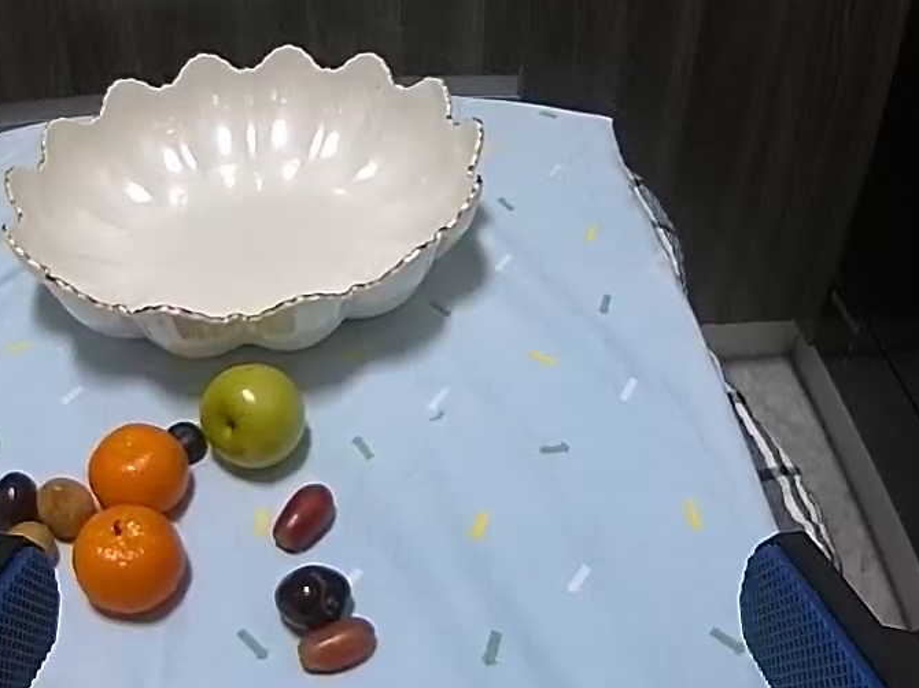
Input: to bring the white scalloped bowl at pixel (250,210) to the reddish date-like fruit at pixel (305,518), closer to camera or farther from camera?
Output: closer
Input: To reach where the white scalloped bowl at pixel (250,210) sits, must the green apple move closer to the camera or farther from the camera?
Output: farther
Input: As seen in the frame, should the white scalloped bowl at pixel (250,210) be carried up or down to reach the dark plum-like fruit at pixel (312,596)?
Output: down
Input: The dark plum-like fruit at pixel (312,596) is the goal; which way does the white scalloped bowl at pixel (250,210) move relative to the camera: farther or closer?
Output: closer
